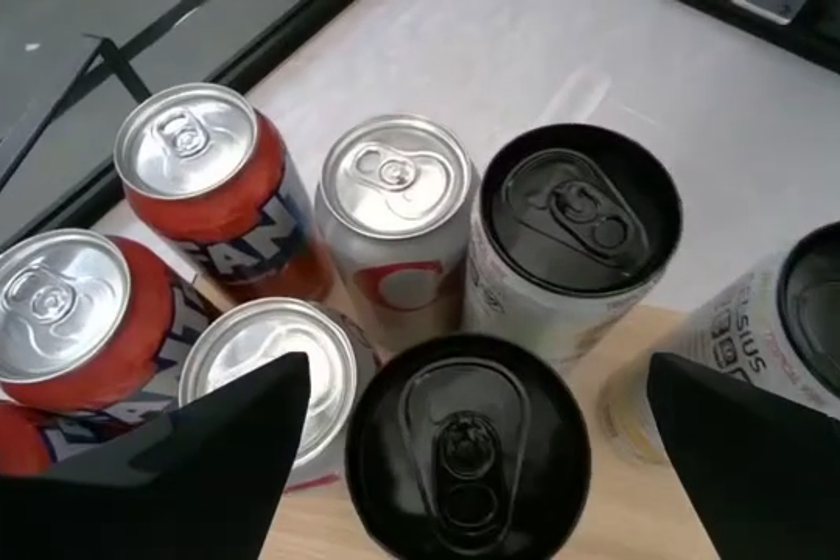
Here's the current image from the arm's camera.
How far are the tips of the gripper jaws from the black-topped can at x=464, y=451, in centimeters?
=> The black-topped can at x=464, y=451 is 1.9 cm away.
